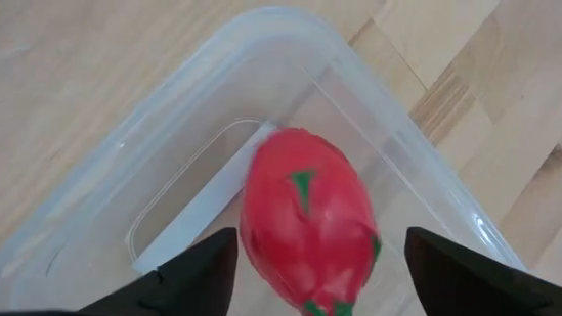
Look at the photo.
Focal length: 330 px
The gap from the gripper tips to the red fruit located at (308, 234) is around 1.9 cm.
